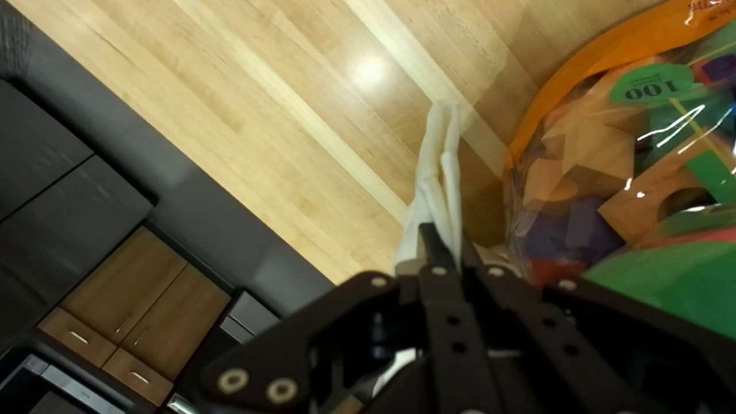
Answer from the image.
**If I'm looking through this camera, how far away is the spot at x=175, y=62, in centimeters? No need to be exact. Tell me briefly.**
Around 45cm.

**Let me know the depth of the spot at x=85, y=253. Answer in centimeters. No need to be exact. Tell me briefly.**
Estimated at 204cm.

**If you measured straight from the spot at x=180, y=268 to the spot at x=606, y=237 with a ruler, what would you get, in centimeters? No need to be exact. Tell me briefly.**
Around 263cm.

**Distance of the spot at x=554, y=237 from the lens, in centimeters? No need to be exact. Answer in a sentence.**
I'd say 31cm.

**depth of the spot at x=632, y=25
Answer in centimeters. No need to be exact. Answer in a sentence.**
The camera is 28cm from the spot at x=632, y=25.

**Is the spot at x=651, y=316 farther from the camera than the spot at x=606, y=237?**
No.

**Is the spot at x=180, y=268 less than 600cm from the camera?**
Yes.

